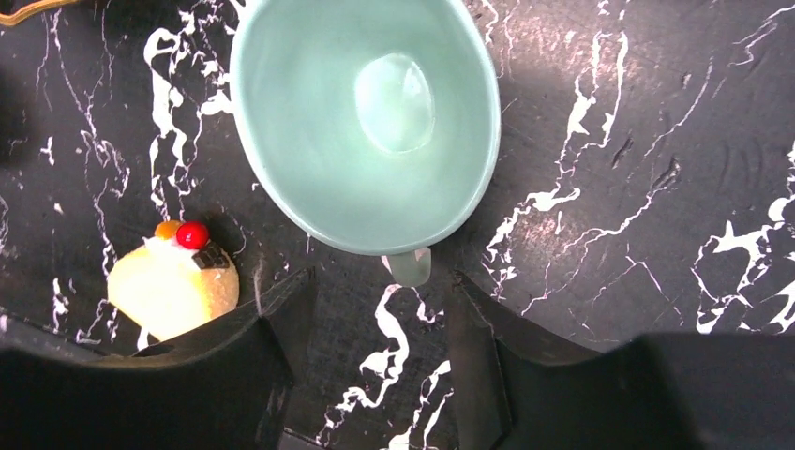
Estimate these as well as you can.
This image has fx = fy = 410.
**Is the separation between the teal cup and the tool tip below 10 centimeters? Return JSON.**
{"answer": true}

